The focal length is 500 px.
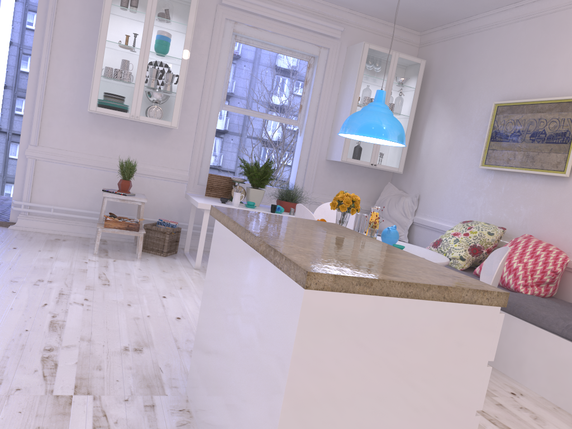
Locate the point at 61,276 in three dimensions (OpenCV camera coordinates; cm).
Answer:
(-162, 45, 357)

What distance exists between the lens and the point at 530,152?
418 cm

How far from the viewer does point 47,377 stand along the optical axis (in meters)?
2.14

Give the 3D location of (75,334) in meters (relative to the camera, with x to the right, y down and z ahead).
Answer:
(-1.12, 0.64, 2.63)

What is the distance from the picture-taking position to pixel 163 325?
2.99m

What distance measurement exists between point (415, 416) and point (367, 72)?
4.57 m

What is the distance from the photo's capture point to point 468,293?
4.58 ft

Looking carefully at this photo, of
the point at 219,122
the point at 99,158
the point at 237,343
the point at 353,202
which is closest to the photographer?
the point at 237,343

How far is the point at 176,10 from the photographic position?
4.64m

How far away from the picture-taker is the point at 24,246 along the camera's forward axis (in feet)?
13.9

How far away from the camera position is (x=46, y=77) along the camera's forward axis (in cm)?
468

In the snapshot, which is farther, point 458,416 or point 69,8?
point 69,8

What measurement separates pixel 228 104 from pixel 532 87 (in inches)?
119

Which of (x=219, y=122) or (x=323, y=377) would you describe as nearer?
(x=323, y=377)

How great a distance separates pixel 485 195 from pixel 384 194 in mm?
1471

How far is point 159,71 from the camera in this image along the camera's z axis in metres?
4.68

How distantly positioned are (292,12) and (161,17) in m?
1.44

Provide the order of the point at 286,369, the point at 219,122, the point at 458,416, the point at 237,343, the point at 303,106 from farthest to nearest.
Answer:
the point at 219,122 → the point at 303,106 → the point at 237,343 → the point at 458,416 → the point at 286,369

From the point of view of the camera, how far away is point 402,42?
19.5 feet

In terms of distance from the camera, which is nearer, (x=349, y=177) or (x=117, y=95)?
(x=117, y=95)

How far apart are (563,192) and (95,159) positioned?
14.0ft

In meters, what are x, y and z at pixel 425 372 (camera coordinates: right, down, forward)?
(0.39, 0.44, 1.39)

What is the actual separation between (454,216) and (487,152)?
74 cm
